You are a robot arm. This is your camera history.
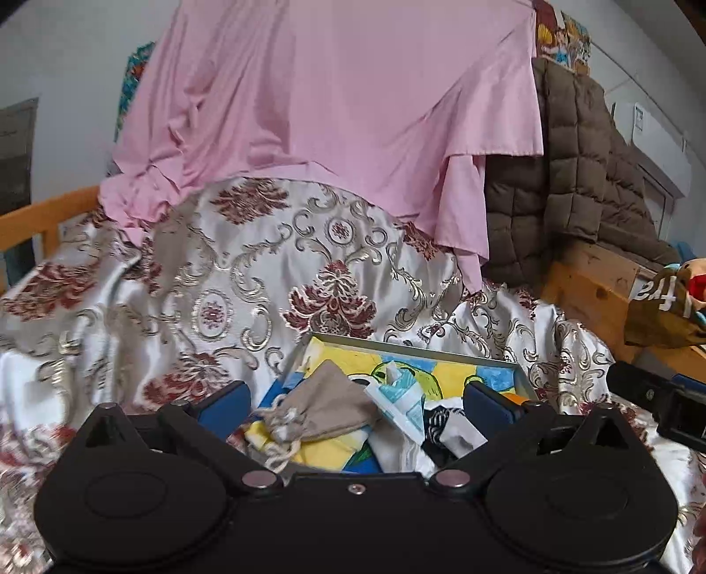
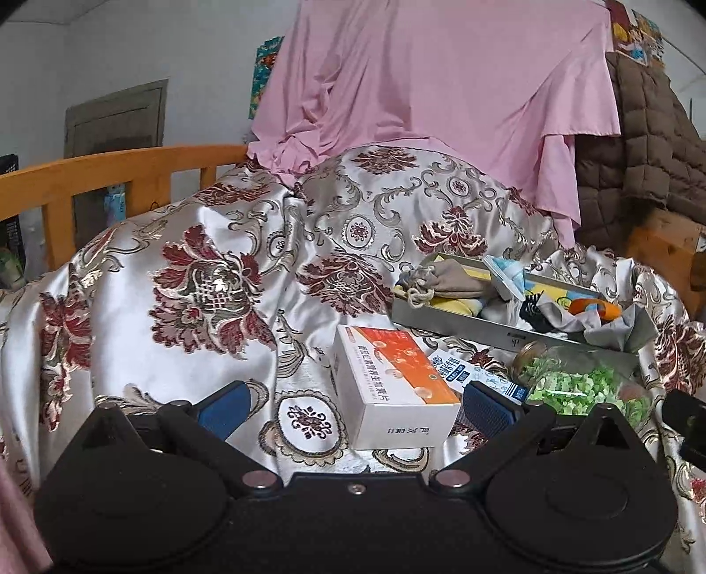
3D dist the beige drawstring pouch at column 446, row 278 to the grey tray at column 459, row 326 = 65 millimetres
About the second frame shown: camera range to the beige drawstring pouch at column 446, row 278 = 414 millimetres
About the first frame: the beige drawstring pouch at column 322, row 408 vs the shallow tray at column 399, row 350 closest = the beige drawstring pouch
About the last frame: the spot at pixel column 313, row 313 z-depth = 386 millimetres
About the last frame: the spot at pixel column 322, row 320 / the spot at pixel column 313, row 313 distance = 22 millimetres
